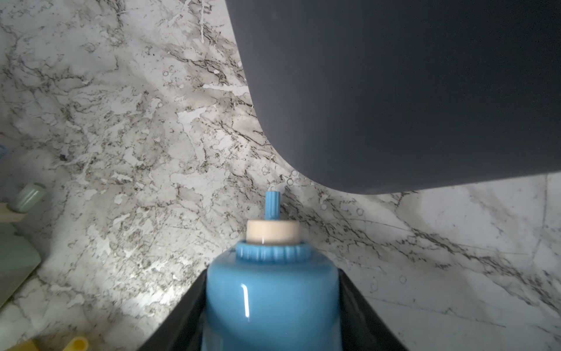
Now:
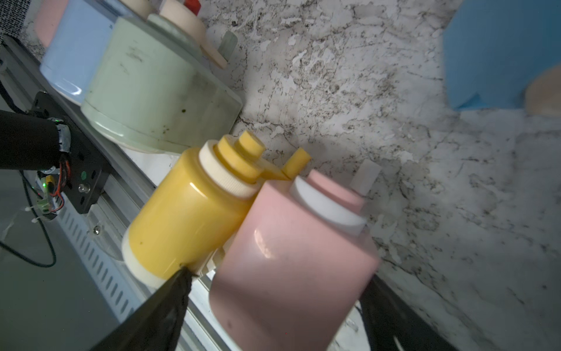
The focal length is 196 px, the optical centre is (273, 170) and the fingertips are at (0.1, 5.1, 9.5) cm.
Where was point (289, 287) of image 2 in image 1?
out of view
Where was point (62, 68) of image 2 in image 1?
out of view
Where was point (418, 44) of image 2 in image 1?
[220, 241]
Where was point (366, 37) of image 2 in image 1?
[183, 219]
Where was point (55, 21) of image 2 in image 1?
out of view
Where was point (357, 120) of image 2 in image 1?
[159, 304]
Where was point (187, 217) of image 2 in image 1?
out of view
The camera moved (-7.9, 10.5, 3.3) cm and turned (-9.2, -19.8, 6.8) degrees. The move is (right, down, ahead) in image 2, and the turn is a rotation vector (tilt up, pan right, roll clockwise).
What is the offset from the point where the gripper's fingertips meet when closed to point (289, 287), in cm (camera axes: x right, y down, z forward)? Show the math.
Match in image 1: out of view, so can't triangulate
Estimated depth ≈ 7.5 cm
Right of the camera ≈ 0.6 cm
Down from the camera ≈ 4.2 cm
Offset = (right, down, depth) - fingertips = (0.6, 4.2, 7.5) - (0.1, 5.1, 9.5) = (0.5, -0.9, -2.0) cm
Would the fingertips close on that exact spot? maybe
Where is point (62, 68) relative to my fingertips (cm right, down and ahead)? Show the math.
Match in image 1: out of view, so can't triangulate
Estimated depth ≈ 13.1 cm
Right of the camera ≈ -14.2 cm
Down from the camera ≈ -6.4 cm
Offset = (right, down, depth) - fingertips = (-14.2, -6.4, 13.1) - (0.1, 5.1, 9.5) = (-14.3, -11.5, 3.6) cm
Would the fingertips close on that exact spot? no
